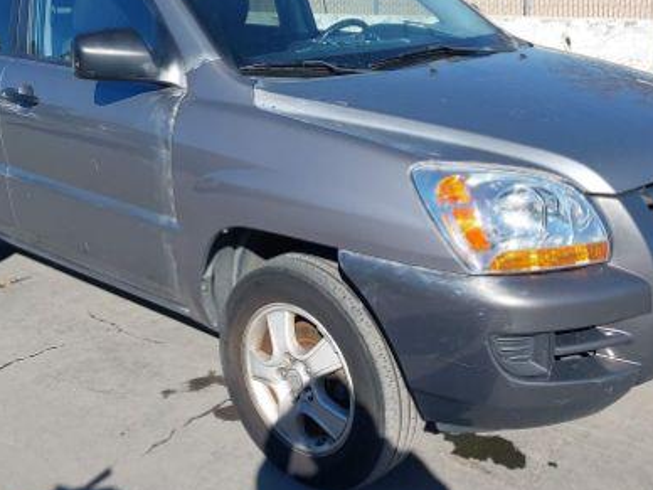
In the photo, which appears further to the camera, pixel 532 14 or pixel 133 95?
pixel 532 14

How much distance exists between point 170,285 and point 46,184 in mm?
890

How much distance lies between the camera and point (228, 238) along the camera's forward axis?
3258mm

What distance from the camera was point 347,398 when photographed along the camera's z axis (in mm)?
3056

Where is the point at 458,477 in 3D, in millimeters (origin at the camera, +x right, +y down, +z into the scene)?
(459, 806, 3171)

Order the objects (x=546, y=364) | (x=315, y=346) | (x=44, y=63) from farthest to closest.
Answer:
(x=44, y=63)
(x=315, y=346)
(x=546, y=364)

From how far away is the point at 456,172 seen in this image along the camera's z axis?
259 cm

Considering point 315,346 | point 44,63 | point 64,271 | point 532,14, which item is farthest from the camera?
point 532,14

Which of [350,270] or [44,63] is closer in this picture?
[350,270]

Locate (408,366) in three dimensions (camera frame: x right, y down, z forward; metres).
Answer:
(0.24, 0.36, 2.71)

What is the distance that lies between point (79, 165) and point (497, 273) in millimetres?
1960

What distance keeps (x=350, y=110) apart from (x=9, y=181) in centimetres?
209

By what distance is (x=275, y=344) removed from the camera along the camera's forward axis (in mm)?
3129

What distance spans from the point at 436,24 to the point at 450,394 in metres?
1.97

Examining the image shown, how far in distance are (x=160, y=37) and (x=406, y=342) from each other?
1.53 metres

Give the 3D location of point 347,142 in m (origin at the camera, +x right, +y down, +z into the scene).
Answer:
(0.06, -0.31, 2.75)

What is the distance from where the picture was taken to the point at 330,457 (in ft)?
9.89

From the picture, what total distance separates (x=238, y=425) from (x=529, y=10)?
43.8 feet

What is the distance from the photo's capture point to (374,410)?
9.22ft

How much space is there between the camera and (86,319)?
15.3ft

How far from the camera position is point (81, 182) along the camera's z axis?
12.3 feet

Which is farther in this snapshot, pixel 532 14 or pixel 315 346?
pixel 532 14

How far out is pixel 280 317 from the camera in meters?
3.08
